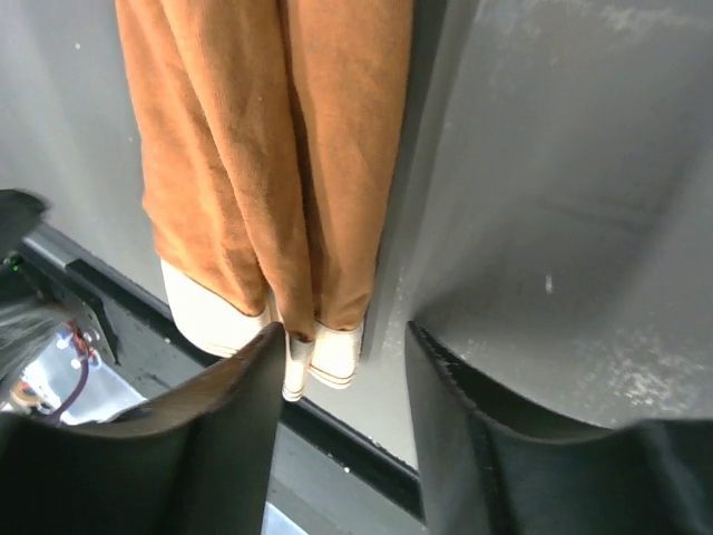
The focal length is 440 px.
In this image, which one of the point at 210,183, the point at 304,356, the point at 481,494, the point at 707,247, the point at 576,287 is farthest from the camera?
the point at 304,356

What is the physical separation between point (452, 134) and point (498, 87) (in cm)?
1.5

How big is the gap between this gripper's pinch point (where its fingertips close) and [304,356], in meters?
0.018

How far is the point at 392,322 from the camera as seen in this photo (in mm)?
154

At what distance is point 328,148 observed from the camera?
0.348 ft

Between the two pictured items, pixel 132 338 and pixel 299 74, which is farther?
pixel 132 338

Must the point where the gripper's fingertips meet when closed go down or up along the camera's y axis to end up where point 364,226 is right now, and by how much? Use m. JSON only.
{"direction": "up", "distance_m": 0.032}

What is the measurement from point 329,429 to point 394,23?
21.3cm

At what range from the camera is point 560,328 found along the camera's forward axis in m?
0.117

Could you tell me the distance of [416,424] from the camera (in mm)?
126

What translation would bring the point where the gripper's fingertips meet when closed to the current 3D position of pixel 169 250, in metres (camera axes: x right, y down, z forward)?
(-0.063, -0.028, 0.005)

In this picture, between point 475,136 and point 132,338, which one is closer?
point 475,136

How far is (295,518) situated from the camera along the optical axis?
321 millimetres

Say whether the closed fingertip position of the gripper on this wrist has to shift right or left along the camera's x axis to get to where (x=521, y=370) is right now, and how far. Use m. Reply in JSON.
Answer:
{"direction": "right", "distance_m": 0.054}

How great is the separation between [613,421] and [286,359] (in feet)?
0.339

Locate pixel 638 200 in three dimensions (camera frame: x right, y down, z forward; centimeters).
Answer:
(5.9, -1.5, 9.0)

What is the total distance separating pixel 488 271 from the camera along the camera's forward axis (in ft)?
0.396

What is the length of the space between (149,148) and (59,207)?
0.661 feet

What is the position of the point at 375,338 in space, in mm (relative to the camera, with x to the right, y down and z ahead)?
(7, 25, 164)

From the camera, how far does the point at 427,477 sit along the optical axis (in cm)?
10.8

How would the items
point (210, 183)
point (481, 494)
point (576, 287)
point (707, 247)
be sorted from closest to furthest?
point (481, 494)
point (707, 247)
point (576, 287)
point (210, 183)

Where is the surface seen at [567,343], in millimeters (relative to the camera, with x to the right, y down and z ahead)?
(57, 20, 118)

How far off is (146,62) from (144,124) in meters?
0.019

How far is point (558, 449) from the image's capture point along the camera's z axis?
0.140ft

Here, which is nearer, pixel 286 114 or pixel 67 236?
pixel 286 114

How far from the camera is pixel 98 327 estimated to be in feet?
1.145

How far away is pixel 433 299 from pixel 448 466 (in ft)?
0.195
